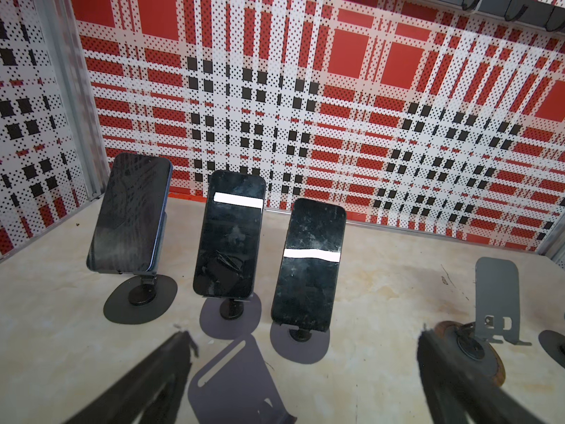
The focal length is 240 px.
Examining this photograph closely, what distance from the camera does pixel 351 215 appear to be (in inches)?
25.87

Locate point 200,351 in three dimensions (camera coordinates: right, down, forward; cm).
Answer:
(-9.9, 15.9, 30.4)

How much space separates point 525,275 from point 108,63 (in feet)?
3.268

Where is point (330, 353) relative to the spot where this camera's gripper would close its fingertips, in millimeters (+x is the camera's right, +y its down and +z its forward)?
(57, 126, 220)

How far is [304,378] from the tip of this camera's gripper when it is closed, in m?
0.237

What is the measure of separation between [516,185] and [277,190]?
621 millimetres

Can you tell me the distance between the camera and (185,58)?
49.6 centimetres

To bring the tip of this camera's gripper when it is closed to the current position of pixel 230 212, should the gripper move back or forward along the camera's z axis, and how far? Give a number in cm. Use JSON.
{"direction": "forward", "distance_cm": 21.6}

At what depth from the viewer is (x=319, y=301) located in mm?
282

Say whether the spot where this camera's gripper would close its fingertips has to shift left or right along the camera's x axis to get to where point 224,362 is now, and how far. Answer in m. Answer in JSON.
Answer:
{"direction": "left", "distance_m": 0.052}

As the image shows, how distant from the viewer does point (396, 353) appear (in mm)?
321

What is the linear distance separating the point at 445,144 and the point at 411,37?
0.782 feet

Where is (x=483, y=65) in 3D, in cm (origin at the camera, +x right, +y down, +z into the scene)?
(41.7, -28.2, 45.1)

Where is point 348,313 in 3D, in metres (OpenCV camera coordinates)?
(0.106, 0.149, 0.369)

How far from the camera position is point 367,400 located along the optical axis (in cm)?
27.2

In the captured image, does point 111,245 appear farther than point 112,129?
No

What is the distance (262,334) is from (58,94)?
57.4 centimetres

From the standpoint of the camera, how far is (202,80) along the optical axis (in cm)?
51.5

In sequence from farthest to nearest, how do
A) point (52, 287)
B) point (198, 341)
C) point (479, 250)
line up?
1. point (479, 250)
2. point (52, 287)
3. point (198, 341)

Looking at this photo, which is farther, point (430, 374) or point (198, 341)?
point (198, 341)

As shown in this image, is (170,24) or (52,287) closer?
(52,287)

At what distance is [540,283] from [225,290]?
67.2 cm

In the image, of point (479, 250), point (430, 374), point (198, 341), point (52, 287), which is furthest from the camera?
point (479, 250)

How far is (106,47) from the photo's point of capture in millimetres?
495

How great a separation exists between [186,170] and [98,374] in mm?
433

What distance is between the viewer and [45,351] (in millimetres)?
291

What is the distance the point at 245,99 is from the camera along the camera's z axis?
52.9cm
